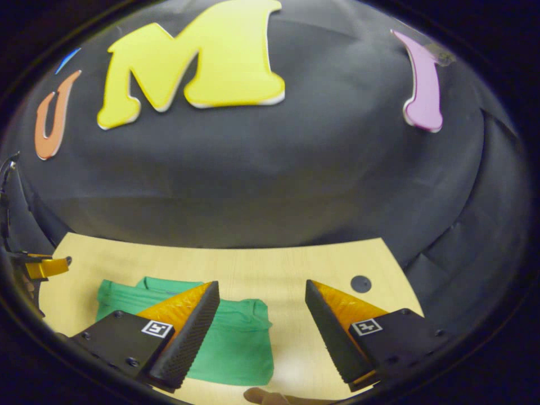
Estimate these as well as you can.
<question>Compare the depth of point [154, 244] and point [137, 145]; which is closer to the camera? Tell me briefly.</question>
<answer>Between point [154, 244] and point [137, 145], the one more in the foreground is point [137, 145].</answer>
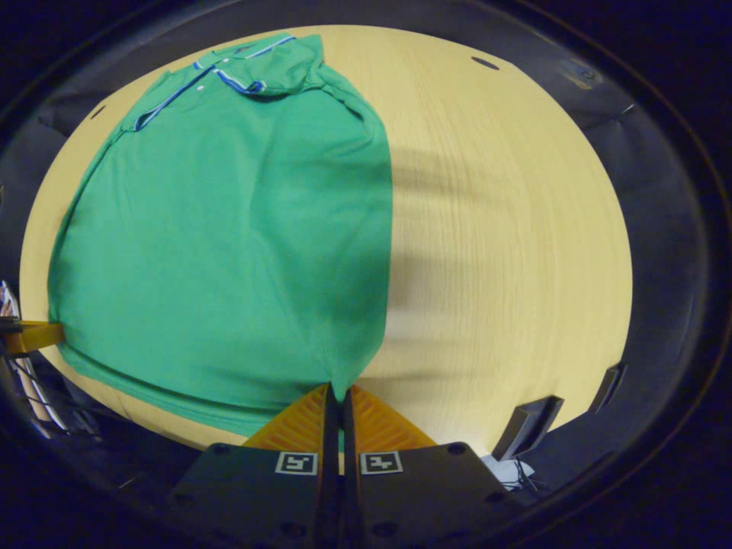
<question>Compare the depth of point [244, 345] and point [415, 167]; which is closer to the camera? Tell me briefly.</question>
<answer>Between point [244, 345] and point [415, 167], the one more in the foreground is point [244, 345].</answer>
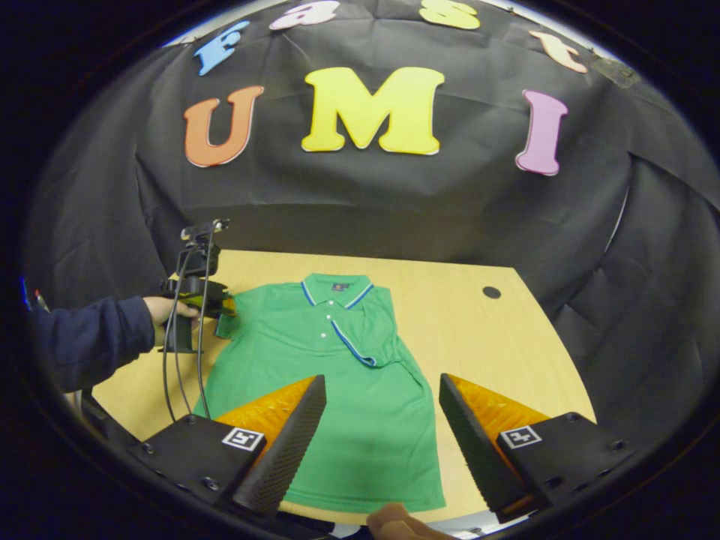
<question>Compare the depth of point [431, 143] and point [208, 219]; which is closer to the camera? Tell me briefly.</question>
<answer>Between point [431, 143] and point [208, 219], the one more in the foreground is point [431, 143].</answer>
